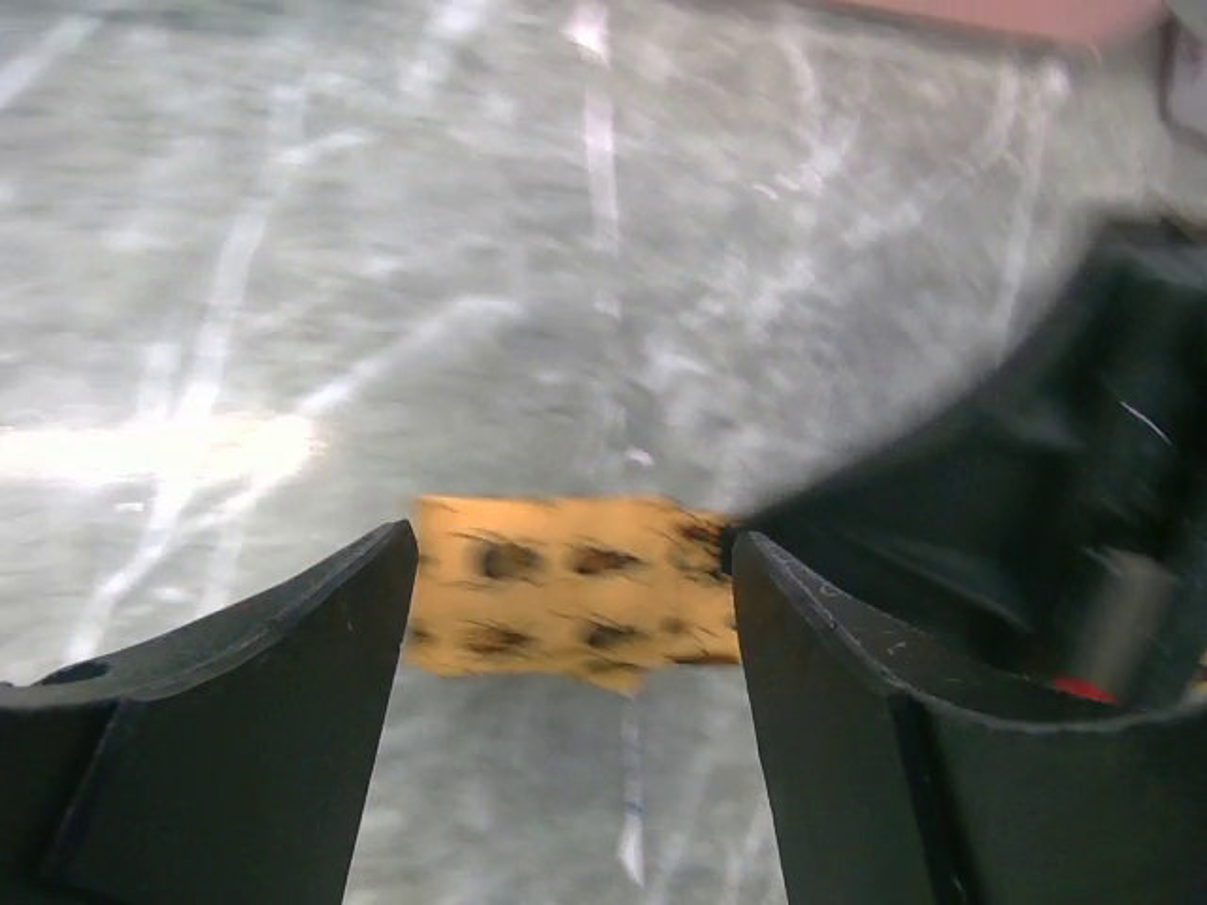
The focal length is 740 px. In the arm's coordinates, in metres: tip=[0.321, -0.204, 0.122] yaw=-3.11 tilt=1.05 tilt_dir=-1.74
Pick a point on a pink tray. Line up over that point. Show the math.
Pink tray: at (1058, 27)
Going straight down, the gripper lands at: (503, 546)
Gap right in the image: about 0.244 m
Gap up in the image: about 0.234 m
Image right, in the arm's axes = (cos(yaw), sin(yaw)) = (cos(-3.11), sin(-3.11)) = (-1.000, -0.032)
Image up, in the arm's axes = (-sin(yaw), cos(yaw)) = (0.032, -1.000)
Move = gap right * image right + gap up * image up = 0.244 * (-1.000, -0.032) + 0.234 * (0.032, -1.000) = (-0.237, -0.242) m
New position = tip + move = (0.321, -0.204) + (-0.237, -0.242) = (0.084, -0.446) m
Length of the move = sqrt((-0.237)^2 + (-0.242)^2) = 0.339 m
Lined up before moving (within 0.02 m)? 0.339 >= 0.02, so no
